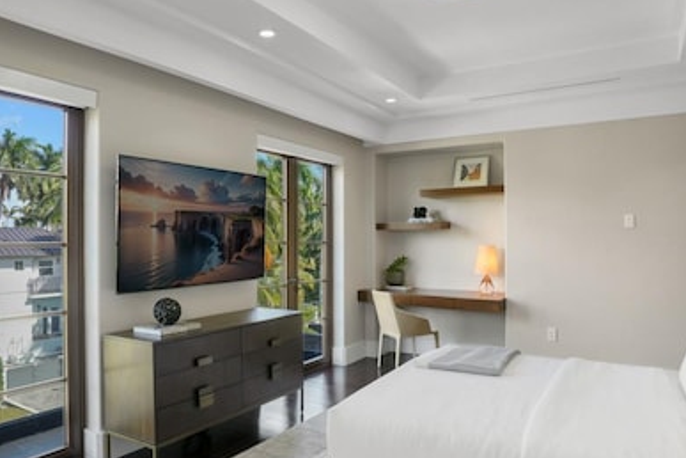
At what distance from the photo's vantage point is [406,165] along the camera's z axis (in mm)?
6282

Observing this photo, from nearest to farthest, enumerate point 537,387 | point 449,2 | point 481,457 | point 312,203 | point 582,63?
point 481,457, point 537,387, point 449,2, point 582,63, point 312,203

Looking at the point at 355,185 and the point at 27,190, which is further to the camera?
the point at 355,185

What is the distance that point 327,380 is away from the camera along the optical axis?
502 cm

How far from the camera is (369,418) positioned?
2265 millimetres

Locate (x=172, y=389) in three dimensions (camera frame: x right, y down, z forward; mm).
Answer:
(-949, 892, 2924)

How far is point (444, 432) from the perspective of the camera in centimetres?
211

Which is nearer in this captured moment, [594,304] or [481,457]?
[481,457]

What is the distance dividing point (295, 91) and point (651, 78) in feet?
9.20

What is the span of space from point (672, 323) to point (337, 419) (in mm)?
3642

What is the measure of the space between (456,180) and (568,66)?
1672mm

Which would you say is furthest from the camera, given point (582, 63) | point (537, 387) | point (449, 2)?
point (582, 63)

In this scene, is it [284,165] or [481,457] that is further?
[284,165]

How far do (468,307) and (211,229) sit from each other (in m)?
2.72

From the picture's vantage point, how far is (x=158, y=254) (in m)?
3.40

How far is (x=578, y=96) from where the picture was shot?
4997mm

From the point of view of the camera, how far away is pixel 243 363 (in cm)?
346

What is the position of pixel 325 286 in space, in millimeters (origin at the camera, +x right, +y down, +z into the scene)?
(-202, 610, 5705)

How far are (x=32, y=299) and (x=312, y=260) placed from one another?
300 cm

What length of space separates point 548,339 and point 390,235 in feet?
6.61

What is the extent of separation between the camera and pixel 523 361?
10.4 feet

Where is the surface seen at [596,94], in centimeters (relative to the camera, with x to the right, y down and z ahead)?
(216, -115, 495)

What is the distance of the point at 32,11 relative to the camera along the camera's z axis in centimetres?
255
